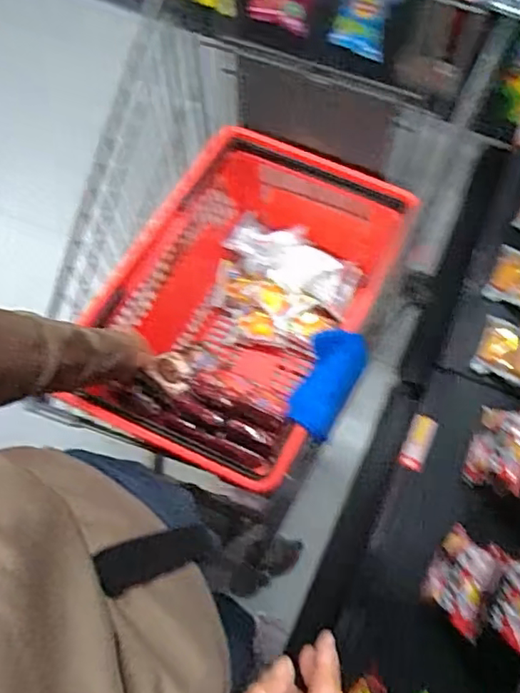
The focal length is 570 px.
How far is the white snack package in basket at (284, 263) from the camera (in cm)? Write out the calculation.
Edge pixels: (231, 231), (354, 293)
Actual span ≈ 23.5 cm
Span in pixels = √((354 - 231)² + (293 - 231)²) = 138 px
Distance = focal length · actual span / span in pixels = 570 · 23.5 / 138 = 97.1 cm
